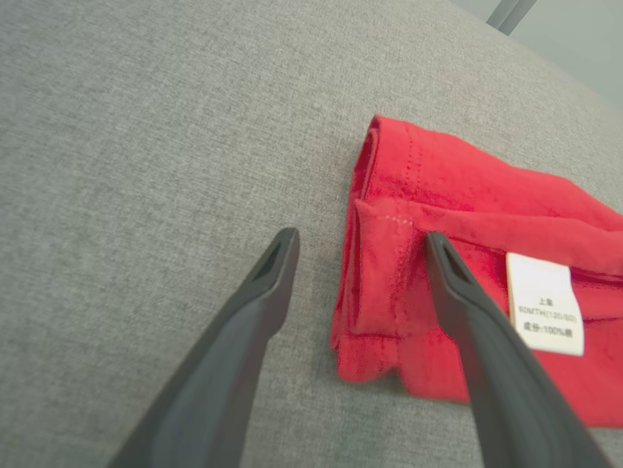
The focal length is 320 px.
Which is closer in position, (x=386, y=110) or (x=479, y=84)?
(x=386, y=110)

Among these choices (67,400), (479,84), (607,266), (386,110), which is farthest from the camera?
(479,84)

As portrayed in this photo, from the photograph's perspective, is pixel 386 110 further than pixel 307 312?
Yes

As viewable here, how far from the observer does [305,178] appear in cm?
12.9

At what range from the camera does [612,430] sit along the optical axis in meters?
0.123

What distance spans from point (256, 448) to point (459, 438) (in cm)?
7.1

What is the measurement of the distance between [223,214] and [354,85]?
0.329ft

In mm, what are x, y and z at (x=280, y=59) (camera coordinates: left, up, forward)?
(15, 86, 155)

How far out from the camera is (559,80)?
0.277 meters

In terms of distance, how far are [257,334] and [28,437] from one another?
0.221ft

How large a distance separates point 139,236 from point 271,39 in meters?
0.118

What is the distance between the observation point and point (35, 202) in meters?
0.103

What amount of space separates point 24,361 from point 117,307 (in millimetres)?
25

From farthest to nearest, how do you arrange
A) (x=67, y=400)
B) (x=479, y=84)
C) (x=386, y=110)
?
(x=479, y=84), (x=386, y=110), (x=67, y=400)

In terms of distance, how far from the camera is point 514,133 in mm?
188

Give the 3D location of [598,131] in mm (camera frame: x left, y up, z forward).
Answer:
(-251, 90, 239)

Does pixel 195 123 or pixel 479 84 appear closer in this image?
pixel 195 123

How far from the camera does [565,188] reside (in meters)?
0.136

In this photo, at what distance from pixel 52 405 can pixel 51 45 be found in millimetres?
127

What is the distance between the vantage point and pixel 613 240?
11.3 centimetres

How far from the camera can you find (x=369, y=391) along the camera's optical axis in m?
0.107

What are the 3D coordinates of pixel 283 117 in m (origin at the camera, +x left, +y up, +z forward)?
(0.012, 0.051, 0.139)

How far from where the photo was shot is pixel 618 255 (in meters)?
0.112
